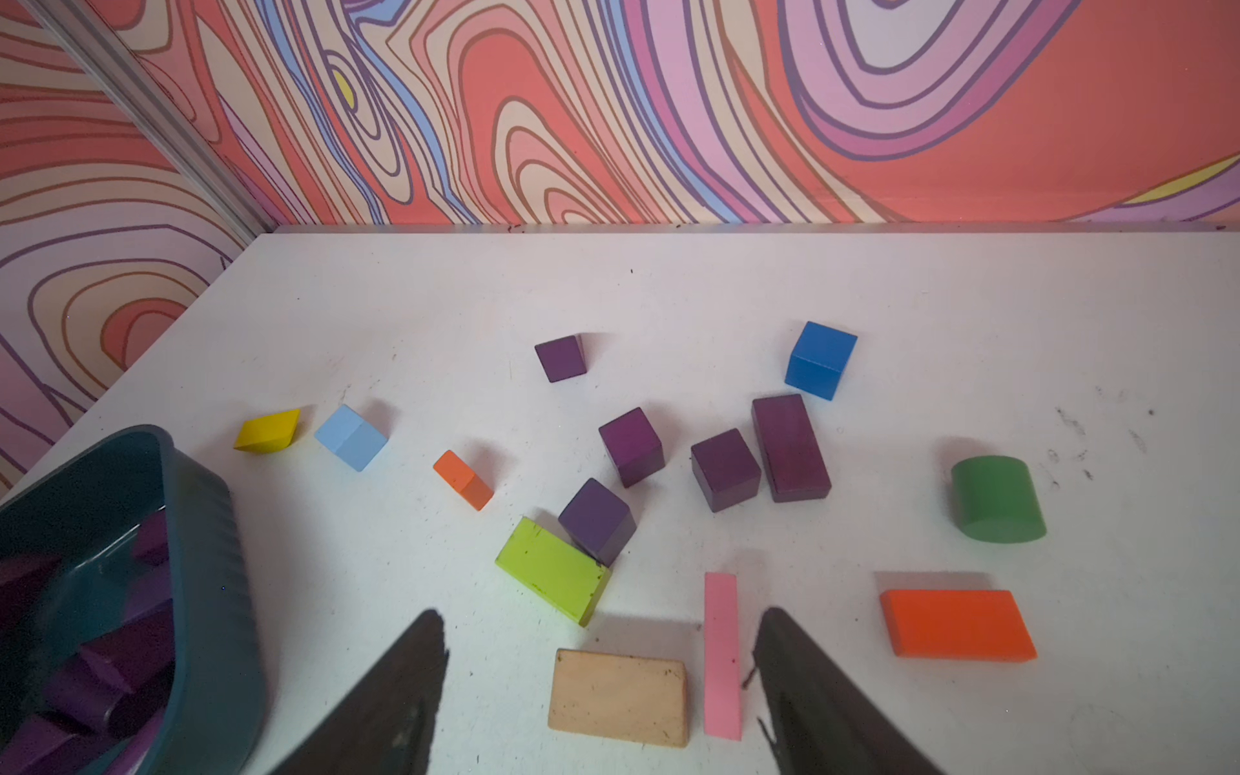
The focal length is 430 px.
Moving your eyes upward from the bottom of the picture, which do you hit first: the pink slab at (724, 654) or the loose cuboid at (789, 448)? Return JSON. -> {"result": "the pink slab"}
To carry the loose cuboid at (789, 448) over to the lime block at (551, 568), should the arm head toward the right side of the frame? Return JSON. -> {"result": "no"}
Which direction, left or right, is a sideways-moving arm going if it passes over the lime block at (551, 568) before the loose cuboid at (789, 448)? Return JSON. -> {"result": "right"}
